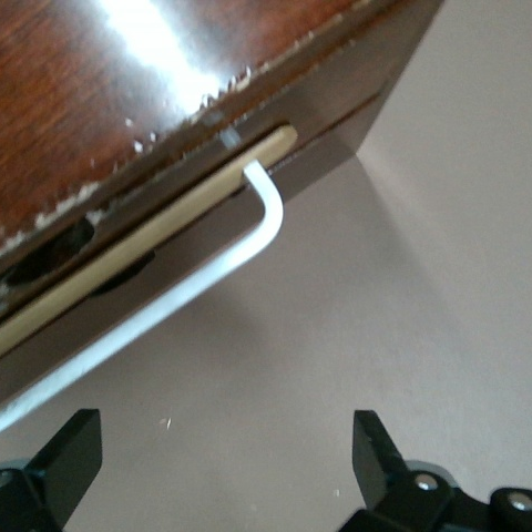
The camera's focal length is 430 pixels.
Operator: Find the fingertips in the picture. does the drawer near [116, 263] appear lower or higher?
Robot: The drawer near [116, 263] is higher in the picture.
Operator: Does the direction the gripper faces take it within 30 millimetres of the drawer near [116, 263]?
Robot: no
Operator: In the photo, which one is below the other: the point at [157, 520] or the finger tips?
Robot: In the photo, the point at [157, 520] is below the finger tips.
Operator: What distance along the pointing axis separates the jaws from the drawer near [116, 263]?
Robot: Along the gripper's pointing direction, the drawer near [116, 263] lies ahead of the fingertips by 17 millimetres.
